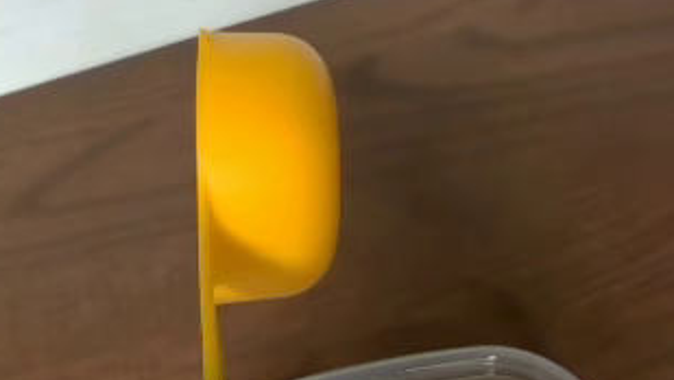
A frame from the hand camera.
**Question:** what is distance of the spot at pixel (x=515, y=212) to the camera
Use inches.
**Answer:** Approximately 16 inches.

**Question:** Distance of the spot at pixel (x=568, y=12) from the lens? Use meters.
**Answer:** Approximately 0.48 meters.

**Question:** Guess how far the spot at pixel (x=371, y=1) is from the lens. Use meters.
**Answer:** Approximately 0.51 meters.

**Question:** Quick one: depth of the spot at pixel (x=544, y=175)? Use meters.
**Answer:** Approximately 0.41 meters.

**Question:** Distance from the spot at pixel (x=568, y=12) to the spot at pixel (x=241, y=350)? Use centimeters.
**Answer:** Approximately 30 centimeters.

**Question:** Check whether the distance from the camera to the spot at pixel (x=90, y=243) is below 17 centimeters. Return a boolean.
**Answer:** False

